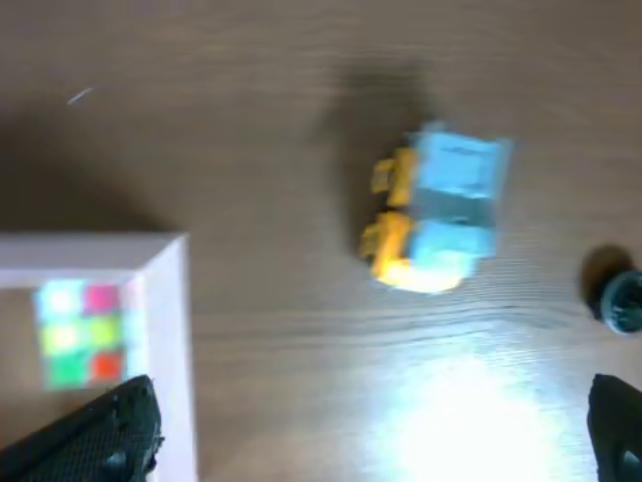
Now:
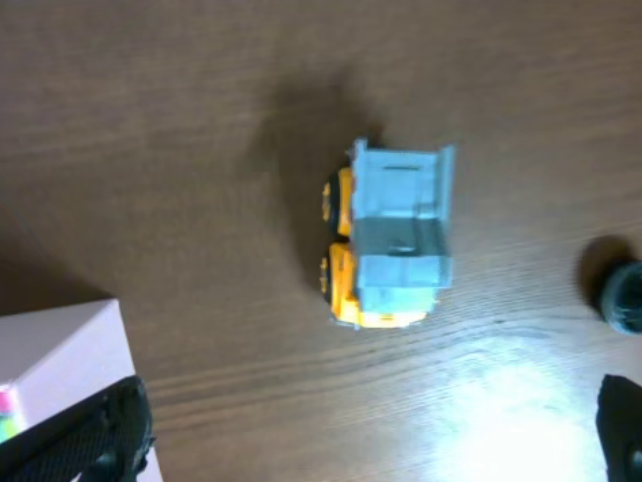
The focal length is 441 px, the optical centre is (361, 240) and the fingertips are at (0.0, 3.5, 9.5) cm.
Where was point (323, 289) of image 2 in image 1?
[365, 252]
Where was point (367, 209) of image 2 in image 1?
[430, 182]
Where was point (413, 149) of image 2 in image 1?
[475, 137]
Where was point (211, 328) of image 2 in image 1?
[262, 274]
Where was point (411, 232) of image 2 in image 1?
[464, 207]
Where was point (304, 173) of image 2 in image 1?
[362, 148]
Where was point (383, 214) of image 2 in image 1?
[442, 189]
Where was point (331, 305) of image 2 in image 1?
[371, 266]
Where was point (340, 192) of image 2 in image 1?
[397, 168]
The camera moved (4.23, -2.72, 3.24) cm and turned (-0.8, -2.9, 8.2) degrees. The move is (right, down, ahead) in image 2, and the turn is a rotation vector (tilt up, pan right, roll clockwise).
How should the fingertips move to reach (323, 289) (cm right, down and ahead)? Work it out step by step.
In image 1: (365, 252)
Lens distortion: small
Corrected for the turn = (365, 252) rotated by (0.8, 2.9, -8.2) degrees = (389, 244)
Parallax in x = 389 − 323 = 66 px
Pixels from centre = 389 − 361 = 28 px
Depth = (focal length × move right − pixels from centre × move ahead) ÷ parallax = (441 × 4.23 − 28 × 3.24) ÷ 66 = (1865.43 − 90.72) ÷ 66 = 1774.71 ÷ 66 = 26.9 cm
Right of the camera = (x − centre x) × depth ÷ focal length = (323 − 361) × 26.9 ÷ 441 = -2.3 cm
Down from the camera = (y − centre y) × depth ÷ focal length = (289 − 240) × 26.9 ÷ 441 = 3.0 cm
Offset = (right, down, depth) − fingertips = (-2.3, 3.0, 26.9) − (0.0, 3.5, 9.5) = (-2.3, -0.5, 17.4) cm
Would closing now pinch that exact spot? no
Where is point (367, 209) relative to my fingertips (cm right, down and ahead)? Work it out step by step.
In image 1: (430, 182)
Lens distortion: small
Corrected for the turn = (430, 182) rotated by (0.8, 2.9, -8.2) degrees = (444, 164)
Parallax in x = 444 − 367 = 77 px
Pixels from centre = 444 − 361 = 83 px
Depth = (focal length × move right − pixels from centre × move ahead) ÷ parallax = (441 × 4.23 − 83 × 3.24) ÷ 77 = (1865.43 − 268.92) ÷ 77 = 1596.51 ÷ 77 = 20.7 cm
Right of the camera = (x − centre x) × depth ÷ focal length = (367 − 361) × 20.7 ÷ 441 = 0.3 cm
Down from the camera = (y − centre y) × depth ÷ focal length = (209 − 240) × 20.7 ÷ 441 = -1.5 cm
Offset = (right, down, depth) − fingertips = (0.3, -1.5, 20.7) − (0.0, 3.5, 9.5) = (0.3, -5.0, 11.2) cm
Would closing now pinch that exact spot? no
